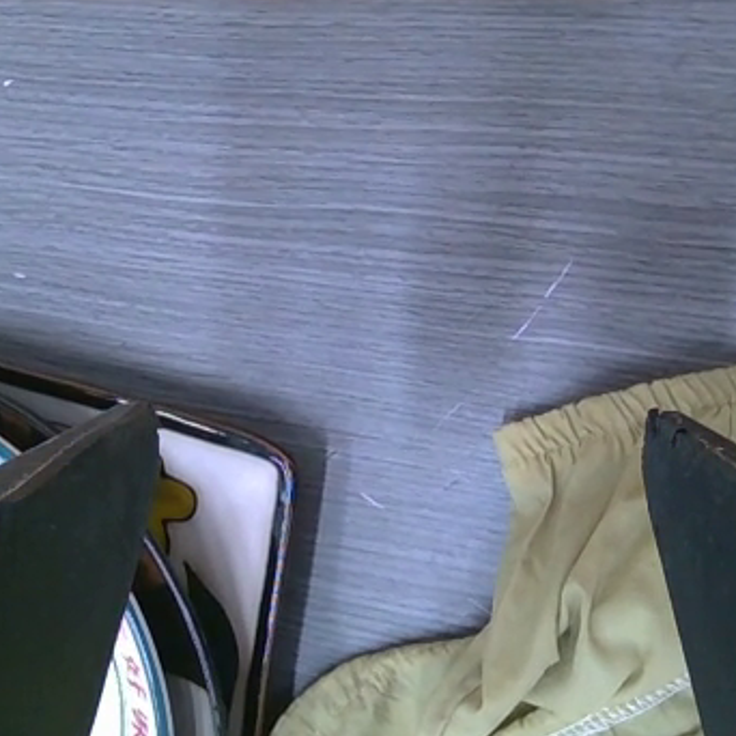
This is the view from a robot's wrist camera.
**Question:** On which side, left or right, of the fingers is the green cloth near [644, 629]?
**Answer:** Right, as far as I can tell.

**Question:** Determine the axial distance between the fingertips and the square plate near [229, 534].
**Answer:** Approx. 0.034 m.

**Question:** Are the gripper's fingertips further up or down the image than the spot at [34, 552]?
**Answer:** The gripper's fingertips are further up in the image.

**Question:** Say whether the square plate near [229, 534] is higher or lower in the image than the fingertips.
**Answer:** The square plate near [229, 534] is lower in the image.

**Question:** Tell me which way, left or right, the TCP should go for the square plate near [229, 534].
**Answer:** Pretty sure it's left.

